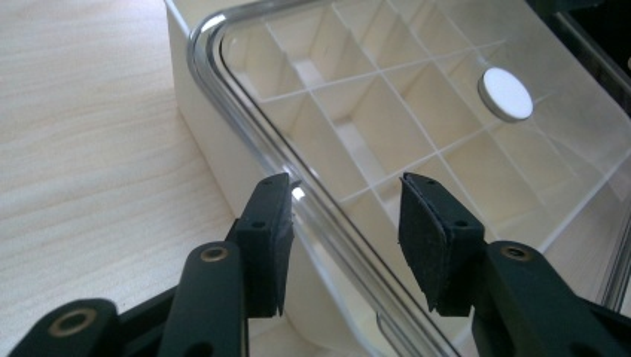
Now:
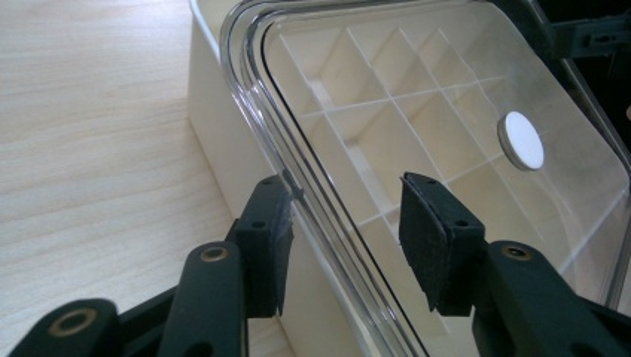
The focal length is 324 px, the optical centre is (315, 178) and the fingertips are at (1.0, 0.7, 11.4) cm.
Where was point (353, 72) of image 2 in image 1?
[341, 47]
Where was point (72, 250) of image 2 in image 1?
[73, 240]
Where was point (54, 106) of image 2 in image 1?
[47, 105]
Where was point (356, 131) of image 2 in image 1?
[349, 107]
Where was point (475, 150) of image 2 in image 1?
[471, 119]
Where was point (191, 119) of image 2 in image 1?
[180, 109]
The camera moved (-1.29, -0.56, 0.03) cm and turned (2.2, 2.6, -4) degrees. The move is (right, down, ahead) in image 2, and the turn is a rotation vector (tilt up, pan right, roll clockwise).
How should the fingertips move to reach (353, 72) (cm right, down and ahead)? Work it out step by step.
Match in image 1: (341, 47)
Lens distortion: small
With the camera's turn undone = (341, 47) rotated by (-2.2, -2.6, 4) degrees = (334, 63)
Disparity in x = 334 − 353 = -19 px
Pixels from centre = 334 − 315 = 19 px
Depth = (focal length × move right − pixels from centre × move ahead) / disparity = (324 × (-1.29) − 19 × 0.03) / (-19) = (-417.96 − 0.57) / (-19) = -418.53 / (-19) = 22.0 cm
Right of the camera = (x − centre x) × depth / focal length = (353 − 315) × 22.0 / 324 = 2.6 cm
Down from the camera = (y − centre y) × depth / focal length = (72 − 178) × 22.0 / 324 = -7.2 cm
Offset = (right, down, depth) − fingertips = (2.6, -7.2, 22.0) − (1.0, 0.7, 11.4) = (1.6, -7.9, 10.6) cm
Between the fingers? no
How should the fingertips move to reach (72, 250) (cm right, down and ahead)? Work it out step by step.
Match in image 1: (73, 240)
Lens distortion: small
With the camera's turn undone = (73, 240) rotated by (-2.2, -2.6, 4) degrees = (43, 237)
Disparity in x = 43 − 72 = -29 px
Pixels from centre = 43 − 315 = -272 px
Depth = (focal length × move right − pixels from centre × move ahead) / disparity = (324 × (-1.29) − (-272) × 0.03) / (-29) = (-417.96 − (-8.16)) / (-29) = -409.8 / (-29) = 14.1 cm
Right of the camera = (x − centre x) × depth / focal length = (72 − 315) × 14.1 / 324 = -10.6 cm
Down from the camera = (y − centre y) × depth / focal length = (250 − 178) × 14.1 / 324 = 3.1 cm
Offset = (right, down, depth) − fingertips = (-10.6, 3.1, 14.1) − (1.0, 0.7, 11.4) = (-11.6, 2.4, 2.7) cm
Between the fingers? no
